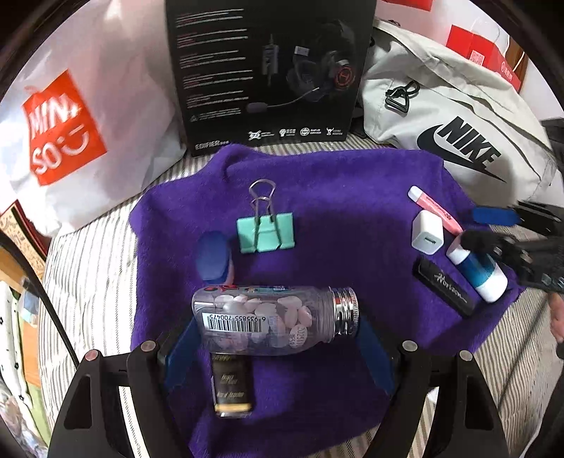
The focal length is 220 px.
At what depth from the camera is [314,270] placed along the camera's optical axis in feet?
0.526

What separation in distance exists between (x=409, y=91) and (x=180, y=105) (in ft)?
0.898

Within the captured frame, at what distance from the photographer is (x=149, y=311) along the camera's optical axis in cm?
11.1

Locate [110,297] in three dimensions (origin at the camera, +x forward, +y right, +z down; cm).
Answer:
(14.4, -14.8, 4.6)

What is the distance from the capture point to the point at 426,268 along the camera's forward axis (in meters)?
0.150

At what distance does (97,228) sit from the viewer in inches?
7.06

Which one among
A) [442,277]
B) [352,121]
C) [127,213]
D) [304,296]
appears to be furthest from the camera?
[352,121]

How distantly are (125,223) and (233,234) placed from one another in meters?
0.126

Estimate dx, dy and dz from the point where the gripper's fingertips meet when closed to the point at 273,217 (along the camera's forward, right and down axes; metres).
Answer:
(0.025, -0.004, -0.054)

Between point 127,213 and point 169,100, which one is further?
point 127,213

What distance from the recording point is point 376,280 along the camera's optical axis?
6.17 inches

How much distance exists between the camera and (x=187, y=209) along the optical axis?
16.4 cm

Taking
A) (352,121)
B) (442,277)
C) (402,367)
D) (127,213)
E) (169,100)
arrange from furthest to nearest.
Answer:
(352,121) → (127,213) → (169,100) → (442,277) → (402,367)

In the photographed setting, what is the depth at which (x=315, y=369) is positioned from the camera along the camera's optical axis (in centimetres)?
12.3

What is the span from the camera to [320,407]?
0.108 m

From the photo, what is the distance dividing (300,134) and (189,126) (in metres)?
0.135

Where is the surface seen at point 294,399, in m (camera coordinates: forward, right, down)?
(0.112, 0.010, 0.099)

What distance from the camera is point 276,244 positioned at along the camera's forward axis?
16.4 cm

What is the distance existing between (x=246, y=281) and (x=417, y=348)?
119mm

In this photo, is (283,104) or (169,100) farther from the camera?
(283,104)

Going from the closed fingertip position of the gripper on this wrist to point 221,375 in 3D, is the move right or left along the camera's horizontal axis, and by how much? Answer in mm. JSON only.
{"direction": "left", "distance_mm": 35}

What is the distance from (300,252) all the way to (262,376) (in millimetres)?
95

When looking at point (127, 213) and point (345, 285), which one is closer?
point (345, 285)

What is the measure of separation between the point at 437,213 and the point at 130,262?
1.019 ft

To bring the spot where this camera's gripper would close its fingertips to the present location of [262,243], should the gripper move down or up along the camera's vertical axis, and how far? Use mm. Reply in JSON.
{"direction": "up", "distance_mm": 36}

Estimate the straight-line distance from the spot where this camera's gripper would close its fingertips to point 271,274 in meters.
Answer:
0.030

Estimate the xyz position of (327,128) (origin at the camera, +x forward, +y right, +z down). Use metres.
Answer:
(0.244, 0.062, -0.148)
